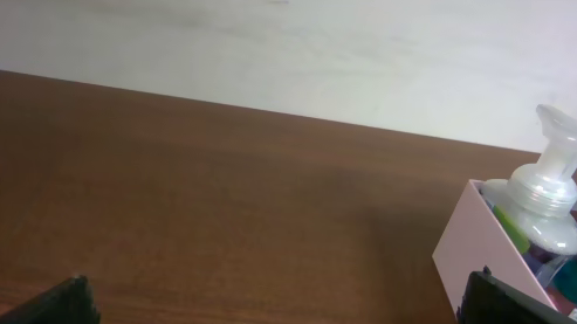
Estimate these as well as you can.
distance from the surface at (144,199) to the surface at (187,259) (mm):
97
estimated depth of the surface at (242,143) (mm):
526
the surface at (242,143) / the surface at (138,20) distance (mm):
257
